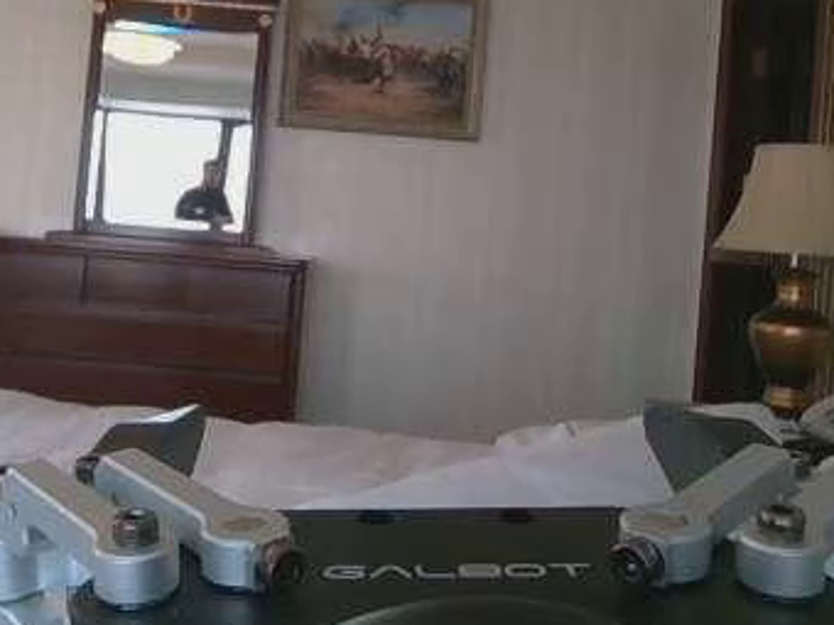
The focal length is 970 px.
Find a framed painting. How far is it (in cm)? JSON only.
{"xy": [383, 57], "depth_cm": 374.0}
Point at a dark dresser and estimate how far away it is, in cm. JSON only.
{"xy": [84, 319], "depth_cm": 324.4}
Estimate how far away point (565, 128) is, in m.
3.761
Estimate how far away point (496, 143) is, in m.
3.751
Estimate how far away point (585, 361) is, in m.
3.731
